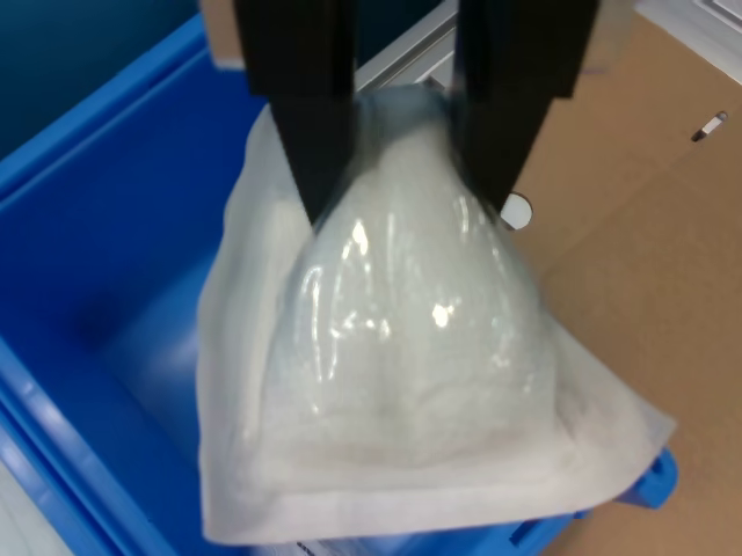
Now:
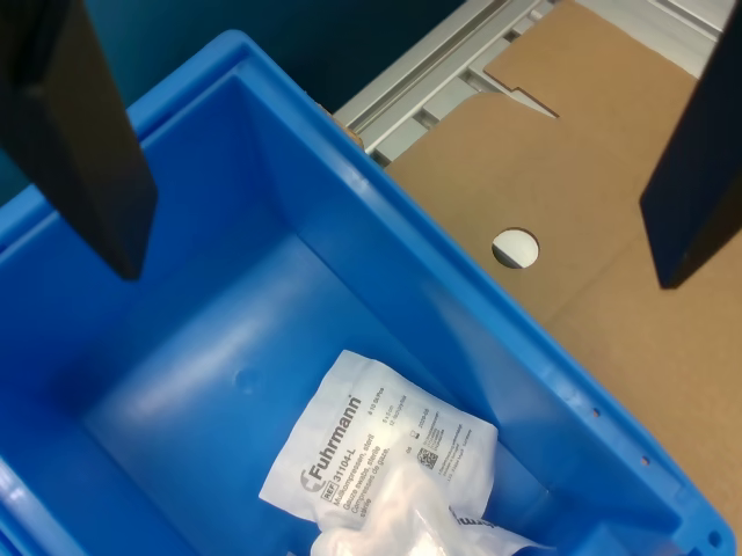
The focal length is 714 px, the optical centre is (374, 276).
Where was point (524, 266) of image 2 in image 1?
[517, 228]
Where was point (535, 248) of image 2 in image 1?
[529, 212]
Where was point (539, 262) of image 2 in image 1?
[532, 224]
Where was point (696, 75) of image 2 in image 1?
[696, 51]
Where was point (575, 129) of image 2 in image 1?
[575, 100]
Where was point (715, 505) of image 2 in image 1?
[684, 456]
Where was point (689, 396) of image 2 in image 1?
[666, 355]
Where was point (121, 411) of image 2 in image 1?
[135, 347]
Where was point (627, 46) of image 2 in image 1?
[632, 21]
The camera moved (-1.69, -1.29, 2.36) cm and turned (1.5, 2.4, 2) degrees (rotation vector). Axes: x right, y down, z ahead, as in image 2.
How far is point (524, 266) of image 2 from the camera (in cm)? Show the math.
Same point in image 1: (517, 228)
Lens distortion: small
Corrected for the turn = (517, 228) rotated by (-1.5, -2.4, -2) degrees = (485, 243)
Disparity in x = 485 - 524 = -39 px
Pixels from centre = 485 - 374 = 111 px
Depth = (focal length × move right - pixels from centre × move ahead) / disparity = (714 × (-1.69) - 111 × 2.36) / (-39) = (-1206.66 - 261.96) / (-39) = -1468.62 / (-39) = 37.7 cm
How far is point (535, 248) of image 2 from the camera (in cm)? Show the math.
Same point in image 1: (529, 212)
Lens distortion: small
Corrected for the turn = (529, 212) rotated by (-1.5, -2.4, -2) degrees = (496, 226)
Disparity in x = 496 - 535 = -39 px
Pixels from centre = 496 - 374 = 122 px
Depth = (focal length × move right - pixels from centre × move ahead) / disparity = (714 × (-1.69) - 122 × 2.36) / (-39) = (-1206.66 - 287.92) / (-39) = -1494.58 / (-39) = 38.3 cm
